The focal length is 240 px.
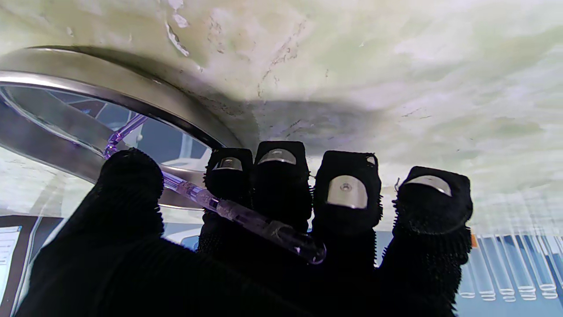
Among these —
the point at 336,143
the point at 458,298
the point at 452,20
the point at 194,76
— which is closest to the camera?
the point at 452,20

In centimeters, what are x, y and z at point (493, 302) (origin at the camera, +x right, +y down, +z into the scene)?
(39.0, 26.4, 42.9)

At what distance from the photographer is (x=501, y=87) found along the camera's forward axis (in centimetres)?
9.5

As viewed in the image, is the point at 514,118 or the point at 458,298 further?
the point at 458,298

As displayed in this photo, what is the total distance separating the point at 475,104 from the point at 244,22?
0.104 meters

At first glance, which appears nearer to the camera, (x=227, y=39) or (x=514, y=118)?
(x=227, y=39)

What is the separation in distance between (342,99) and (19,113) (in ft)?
0.544

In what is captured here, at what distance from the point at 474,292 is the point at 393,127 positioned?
510 mm

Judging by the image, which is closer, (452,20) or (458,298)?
(452,20)

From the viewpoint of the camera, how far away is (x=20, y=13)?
0.074 m

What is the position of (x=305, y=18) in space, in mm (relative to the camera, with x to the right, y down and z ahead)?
(8, -42, 73)

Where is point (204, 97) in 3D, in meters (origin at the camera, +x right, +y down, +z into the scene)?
(-0.035, -0.028, 0.112)

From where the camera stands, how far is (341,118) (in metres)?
0.122

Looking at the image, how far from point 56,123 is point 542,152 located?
290 millimetres

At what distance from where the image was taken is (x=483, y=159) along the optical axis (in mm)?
155

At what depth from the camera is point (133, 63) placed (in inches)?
3.69

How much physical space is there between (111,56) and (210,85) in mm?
37

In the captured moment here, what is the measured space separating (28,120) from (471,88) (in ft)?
0.714

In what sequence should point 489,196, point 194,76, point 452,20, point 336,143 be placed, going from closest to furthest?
point 452,20 → point 194,76 → point 336,143 → point 489,196

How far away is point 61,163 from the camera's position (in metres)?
0.153

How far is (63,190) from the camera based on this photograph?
0.320 m

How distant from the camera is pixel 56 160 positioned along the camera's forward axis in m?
0.150

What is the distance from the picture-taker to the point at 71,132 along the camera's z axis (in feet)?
0.484
